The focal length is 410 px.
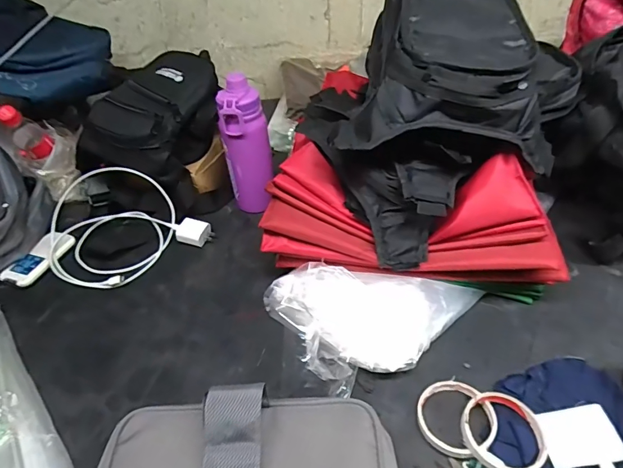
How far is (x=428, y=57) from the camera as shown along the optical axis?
1.645 ft

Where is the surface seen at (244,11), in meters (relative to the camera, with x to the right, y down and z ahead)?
(-0.165, -0.552, 1.029)

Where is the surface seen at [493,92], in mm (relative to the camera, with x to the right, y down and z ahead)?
(208, -162, 475)

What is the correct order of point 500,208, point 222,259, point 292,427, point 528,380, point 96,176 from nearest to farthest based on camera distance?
point 292,427 < point 528,380 < point 500,208 < point 222,259 < point 96,176

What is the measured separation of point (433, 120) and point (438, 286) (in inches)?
8.48

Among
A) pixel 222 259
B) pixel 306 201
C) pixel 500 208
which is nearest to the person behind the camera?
pixel 500 208

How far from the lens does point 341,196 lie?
597 millimetres

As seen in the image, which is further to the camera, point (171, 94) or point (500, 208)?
point (171, 94)

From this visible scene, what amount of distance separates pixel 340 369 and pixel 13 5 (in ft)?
3.16

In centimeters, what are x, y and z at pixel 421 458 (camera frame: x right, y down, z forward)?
(11.6, 23.6, 43.6)

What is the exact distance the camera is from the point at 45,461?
1.453 ft

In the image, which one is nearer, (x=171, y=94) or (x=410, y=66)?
(x=410, y=66)

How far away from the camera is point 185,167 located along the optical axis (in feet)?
2.43

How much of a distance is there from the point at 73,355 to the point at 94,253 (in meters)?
0.18

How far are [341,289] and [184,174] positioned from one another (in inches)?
14.88

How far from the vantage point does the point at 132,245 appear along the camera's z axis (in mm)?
707

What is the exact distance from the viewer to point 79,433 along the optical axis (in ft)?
1.59

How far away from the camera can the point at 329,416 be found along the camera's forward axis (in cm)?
41.1

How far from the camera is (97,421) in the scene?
500mm

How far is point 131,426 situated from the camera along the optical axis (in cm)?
40.8

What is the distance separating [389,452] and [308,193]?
33.8cm

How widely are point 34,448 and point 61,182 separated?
491 millimetres
